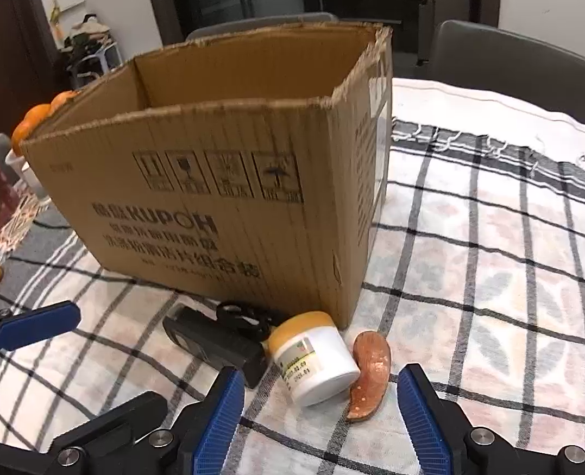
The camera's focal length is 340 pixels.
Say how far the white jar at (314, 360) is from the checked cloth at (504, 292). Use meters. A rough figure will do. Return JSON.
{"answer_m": 0.15}
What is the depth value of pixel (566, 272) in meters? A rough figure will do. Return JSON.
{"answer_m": 0.20}
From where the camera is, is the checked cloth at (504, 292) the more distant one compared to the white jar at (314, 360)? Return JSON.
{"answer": true}
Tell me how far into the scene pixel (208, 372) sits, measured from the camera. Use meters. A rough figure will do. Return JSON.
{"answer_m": 0.20}
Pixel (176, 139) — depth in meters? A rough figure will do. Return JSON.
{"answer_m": 0.13}
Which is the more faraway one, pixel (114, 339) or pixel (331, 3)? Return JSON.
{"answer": "pixel (331, 3)"}
